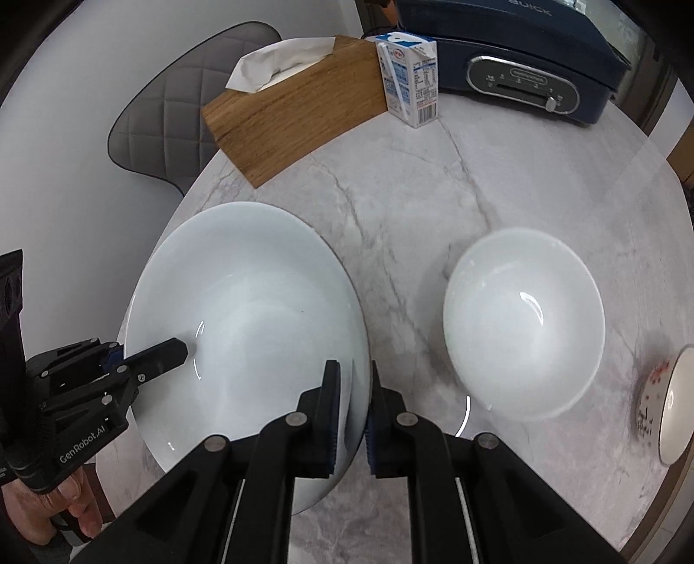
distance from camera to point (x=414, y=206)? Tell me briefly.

The distance between the lens and point (x=414, y=206) is 27.1 cm.

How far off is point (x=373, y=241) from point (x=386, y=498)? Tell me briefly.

The Euclidean distance from point (x=386, y=498) to point (x=373, y=241) measures 25.1 cm.

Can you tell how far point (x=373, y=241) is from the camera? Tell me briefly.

The photo places point (x=373, y=241) at a depth of 26.9 cm.

